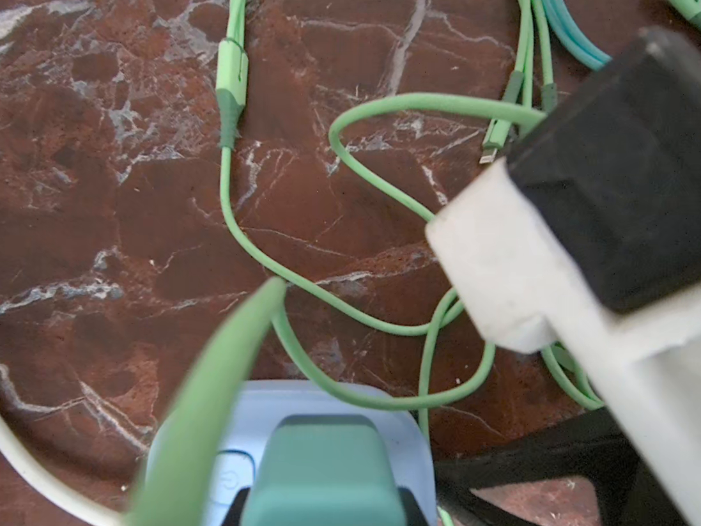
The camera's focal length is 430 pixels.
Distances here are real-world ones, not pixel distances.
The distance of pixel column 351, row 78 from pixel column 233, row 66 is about 50 millimetres.
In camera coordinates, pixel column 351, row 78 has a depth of 189 millimetres.
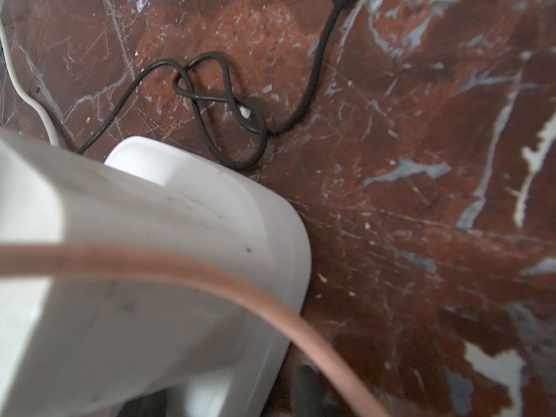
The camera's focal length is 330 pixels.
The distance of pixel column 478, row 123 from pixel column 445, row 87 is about 13 millimetres.
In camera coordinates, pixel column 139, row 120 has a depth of 174 millimetres.
